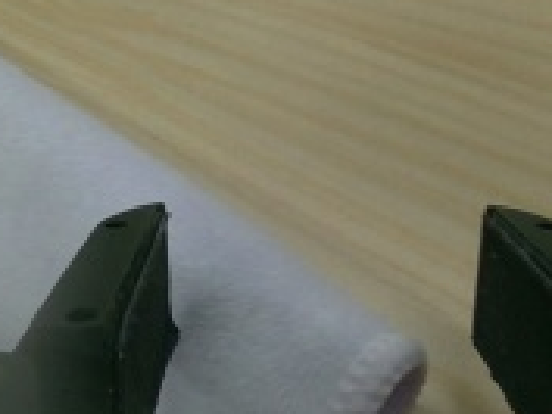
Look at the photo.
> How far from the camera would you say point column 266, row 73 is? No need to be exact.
0.17 meters.
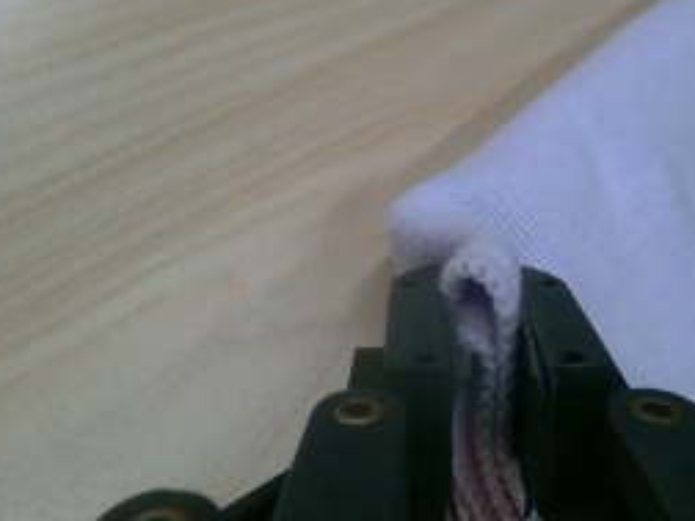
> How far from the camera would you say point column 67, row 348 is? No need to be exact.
0.11 meters.
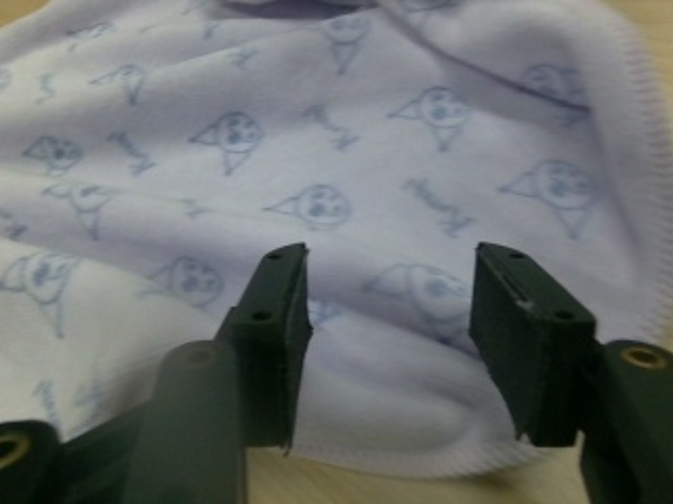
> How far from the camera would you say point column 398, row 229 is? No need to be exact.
0.15 meters.
